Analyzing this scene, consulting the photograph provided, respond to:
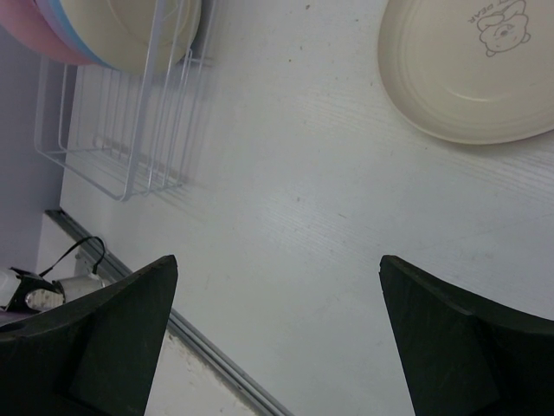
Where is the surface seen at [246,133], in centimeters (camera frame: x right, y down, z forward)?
(-4.8, -10.5, 47.1)

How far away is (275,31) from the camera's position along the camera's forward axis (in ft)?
1.429

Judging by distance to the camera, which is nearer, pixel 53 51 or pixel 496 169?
pixel 496 169

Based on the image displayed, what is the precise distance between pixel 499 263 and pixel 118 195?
63.6 cm

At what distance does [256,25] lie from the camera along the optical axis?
453 mm

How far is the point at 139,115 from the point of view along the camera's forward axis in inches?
16.83

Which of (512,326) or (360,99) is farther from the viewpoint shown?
(360,99)

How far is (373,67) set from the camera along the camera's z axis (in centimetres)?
36.4

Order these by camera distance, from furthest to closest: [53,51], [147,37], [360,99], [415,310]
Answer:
[53,51] → [147,37] → [360,99] → [415,310]

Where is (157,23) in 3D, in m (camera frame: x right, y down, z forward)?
(-0.147, -0.223, 0.403)

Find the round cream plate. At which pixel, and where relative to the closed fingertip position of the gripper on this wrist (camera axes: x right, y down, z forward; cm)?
[467, 78], offset (16.1, -13.5, 13.8)

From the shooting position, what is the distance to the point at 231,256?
19.51 inches

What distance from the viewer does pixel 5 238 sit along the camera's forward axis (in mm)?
812

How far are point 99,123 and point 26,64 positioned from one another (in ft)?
0.652

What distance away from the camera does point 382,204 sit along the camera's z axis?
365 mm

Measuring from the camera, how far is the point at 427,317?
0.334 ft

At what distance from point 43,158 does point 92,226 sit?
0.744 feet

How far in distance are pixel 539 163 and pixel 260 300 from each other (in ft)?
1.141
